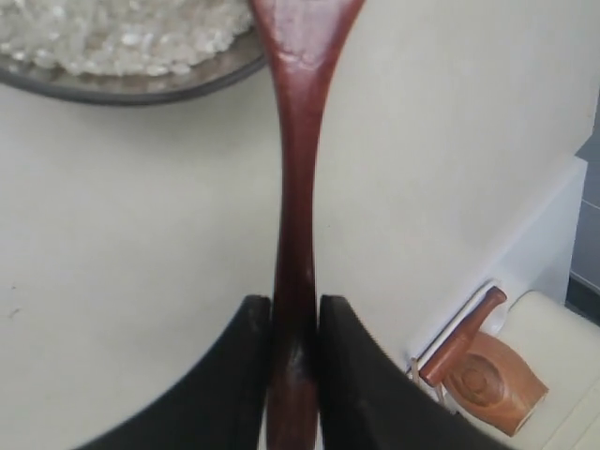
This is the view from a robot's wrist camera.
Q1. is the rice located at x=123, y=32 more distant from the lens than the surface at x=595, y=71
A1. no

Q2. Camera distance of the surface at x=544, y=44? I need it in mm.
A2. 375 millimetres

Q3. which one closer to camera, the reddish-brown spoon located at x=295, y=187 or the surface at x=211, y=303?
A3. the reddish-brown spoon located at x=295, y=187

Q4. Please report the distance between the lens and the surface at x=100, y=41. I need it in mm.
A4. 108 millimetres

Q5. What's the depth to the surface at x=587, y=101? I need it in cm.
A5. 50.8 centimetres

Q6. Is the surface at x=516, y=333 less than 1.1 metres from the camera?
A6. yes

